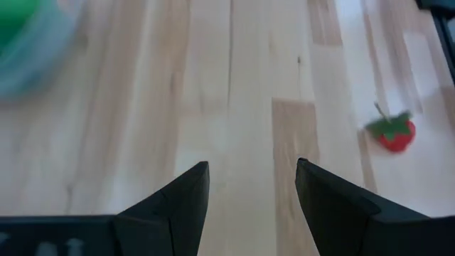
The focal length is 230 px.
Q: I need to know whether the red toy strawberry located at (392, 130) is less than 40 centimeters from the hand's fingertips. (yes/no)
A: Yes
